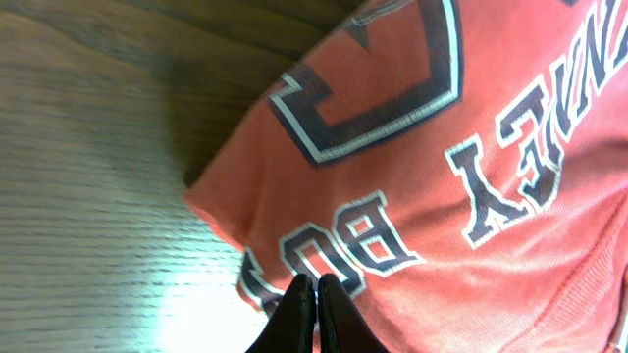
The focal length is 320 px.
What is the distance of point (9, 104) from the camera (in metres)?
0.105

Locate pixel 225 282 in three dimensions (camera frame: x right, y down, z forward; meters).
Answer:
(-0.040, 0.046, 0.139)

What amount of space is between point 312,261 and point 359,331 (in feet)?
0.152

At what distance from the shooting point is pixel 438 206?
0.111 meters

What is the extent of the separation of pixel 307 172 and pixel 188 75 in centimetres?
6.0

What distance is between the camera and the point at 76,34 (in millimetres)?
107

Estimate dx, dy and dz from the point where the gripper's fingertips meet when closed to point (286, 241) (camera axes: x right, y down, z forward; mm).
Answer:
(-9, -12, 12)

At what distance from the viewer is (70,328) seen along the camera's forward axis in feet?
0.404

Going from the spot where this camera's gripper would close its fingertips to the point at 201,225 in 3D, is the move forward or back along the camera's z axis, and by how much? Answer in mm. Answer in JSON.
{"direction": "forward", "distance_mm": 36}

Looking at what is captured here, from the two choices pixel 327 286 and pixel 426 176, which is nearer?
pixel 327 286

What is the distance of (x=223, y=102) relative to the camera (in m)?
0.125

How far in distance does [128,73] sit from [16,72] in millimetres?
33

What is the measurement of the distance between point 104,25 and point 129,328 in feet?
0.383

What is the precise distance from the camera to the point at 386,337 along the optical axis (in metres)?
0.143

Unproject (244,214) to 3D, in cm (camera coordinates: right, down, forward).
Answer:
(-2.4, 1.3, 10.9)

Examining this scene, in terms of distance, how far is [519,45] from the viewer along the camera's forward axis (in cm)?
9.9

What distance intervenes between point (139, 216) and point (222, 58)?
69 mm

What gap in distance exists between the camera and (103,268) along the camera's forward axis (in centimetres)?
12.3

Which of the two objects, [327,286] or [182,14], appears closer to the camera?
[327,286]

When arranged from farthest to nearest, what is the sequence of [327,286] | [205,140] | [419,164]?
[205,140] > [419,164] > [327,286]

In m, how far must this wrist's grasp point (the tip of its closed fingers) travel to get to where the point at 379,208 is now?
0.034

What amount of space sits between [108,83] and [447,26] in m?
0.115

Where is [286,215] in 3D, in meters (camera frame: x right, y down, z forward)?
(-0.010, 0.013, 0.107)

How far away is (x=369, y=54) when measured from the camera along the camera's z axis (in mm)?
97

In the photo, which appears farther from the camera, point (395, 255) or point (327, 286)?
point (395, 255)

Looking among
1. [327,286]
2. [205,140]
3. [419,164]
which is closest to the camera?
[327,286]

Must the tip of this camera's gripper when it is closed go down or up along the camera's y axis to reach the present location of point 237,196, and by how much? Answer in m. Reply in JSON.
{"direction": "up", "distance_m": 0.027}
